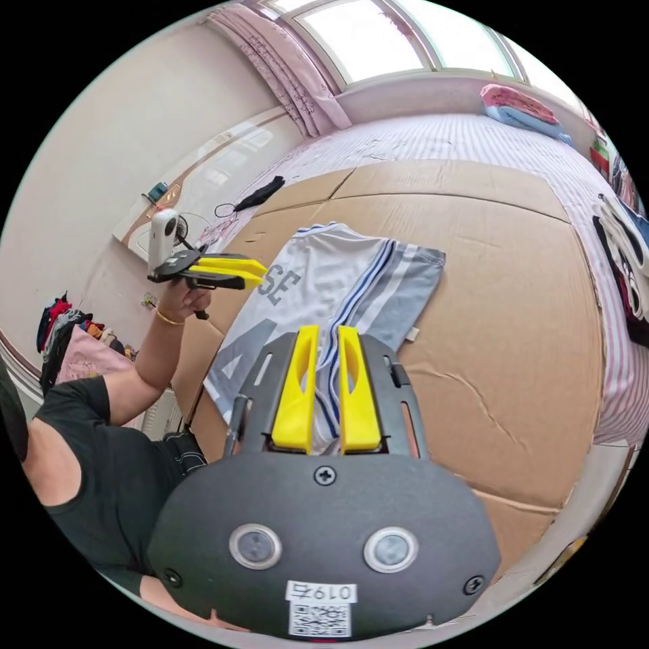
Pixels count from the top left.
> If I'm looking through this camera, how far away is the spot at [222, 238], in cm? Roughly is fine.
111
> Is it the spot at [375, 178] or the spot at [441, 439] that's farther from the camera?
spot at [375, 178]
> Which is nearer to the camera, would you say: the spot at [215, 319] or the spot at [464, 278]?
spot at [464, 278]
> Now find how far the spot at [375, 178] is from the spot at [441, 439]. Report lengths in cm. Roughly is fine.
81
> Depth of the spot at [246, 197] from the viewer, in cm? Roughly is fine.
137
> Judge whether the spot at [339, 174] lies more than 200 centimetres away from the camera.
nope
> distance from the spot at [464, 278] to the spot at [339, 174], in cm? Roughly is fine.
82
